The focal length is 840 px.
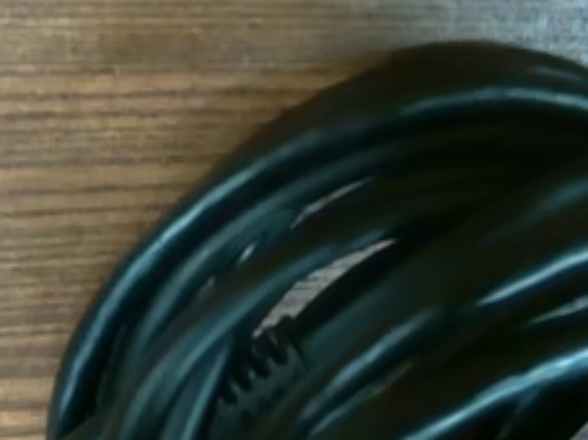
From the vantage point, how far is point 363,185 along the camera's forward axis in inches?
4.36

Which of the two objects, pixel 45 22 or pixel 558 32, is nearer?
pixel 45 22

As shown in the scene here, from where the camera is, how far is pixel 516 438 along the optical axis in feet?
0.414

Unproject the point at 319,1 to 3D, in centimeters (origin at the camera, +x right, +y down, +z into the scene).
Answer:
(0.3, -2.9, 11.3)

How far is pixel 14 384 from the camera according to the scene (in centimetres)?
12.2

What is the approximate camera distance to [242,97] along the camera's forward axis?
0.378 ft

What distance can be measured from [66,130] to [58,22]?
14 mm

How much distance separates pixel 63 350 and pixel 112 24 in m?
0.049

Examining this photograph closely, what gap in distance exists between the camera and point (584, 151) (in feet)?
0.387

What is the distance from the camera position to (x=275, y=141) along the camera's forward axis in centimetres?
10.9

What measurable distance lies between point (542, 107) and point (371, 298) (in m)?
0.037

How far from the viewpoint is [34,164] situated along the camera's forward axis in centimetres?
11.0

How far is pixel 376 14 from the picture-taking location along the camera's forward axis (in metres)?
0.117

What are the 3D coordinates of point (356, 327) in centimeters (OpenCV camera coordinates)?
(0.7, 1.2, 9.5)

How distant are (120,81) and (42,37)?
11 millimetres

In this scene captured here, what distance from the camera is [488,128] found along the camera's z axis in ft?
0.373

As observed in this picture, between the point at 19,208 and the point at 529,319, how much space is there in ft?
0.217

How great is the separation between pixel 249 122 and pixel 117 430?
0.148ft

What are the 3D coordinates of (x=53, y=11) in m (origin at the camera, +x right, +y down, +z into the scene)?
(-0.030, -0.026, 0.103)

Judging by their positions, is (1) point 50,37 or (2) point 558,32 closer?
(1) point 50,37
